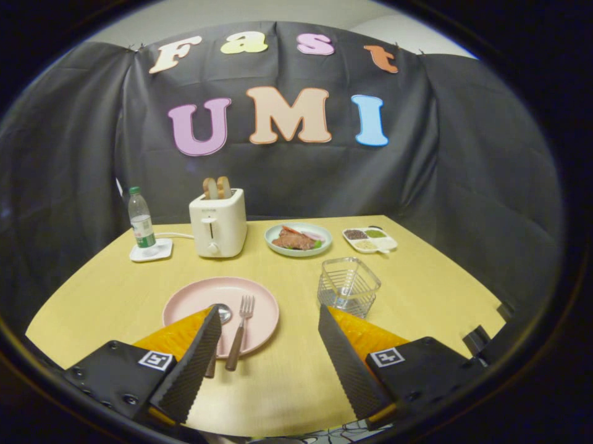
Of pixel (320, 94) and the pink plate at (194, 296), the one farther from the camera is pixel (320, 94).
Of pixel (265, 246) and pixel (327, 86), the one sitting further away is pixel (327, 86).
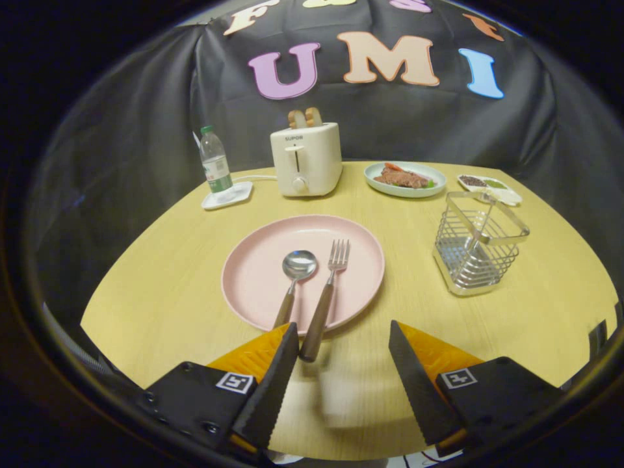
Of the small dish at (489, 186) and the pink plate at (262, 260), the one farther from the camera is the small dish.
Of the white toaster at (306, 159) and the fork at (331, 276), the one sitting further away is the white toaster.
